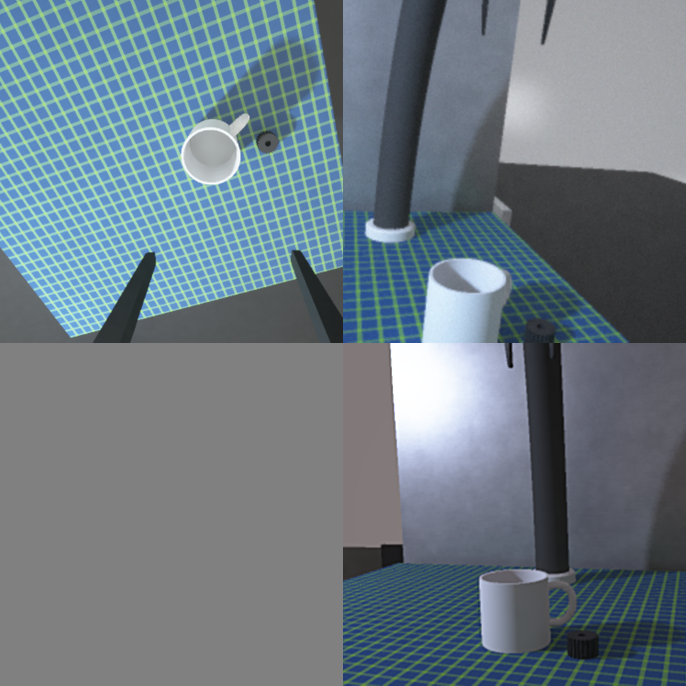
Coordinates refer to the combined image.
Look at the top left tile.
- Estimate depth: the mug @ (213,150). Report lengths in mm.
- 449 mm.
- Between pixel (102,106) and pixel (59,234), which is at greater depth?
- Pixel (59,234).
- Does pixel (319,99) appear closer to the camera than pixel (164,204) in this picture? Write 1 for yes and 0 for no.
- 1
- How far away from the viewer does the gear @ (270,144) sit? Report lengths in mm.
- 412 mm.
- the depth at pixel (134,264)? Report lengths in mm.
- 570 mm.
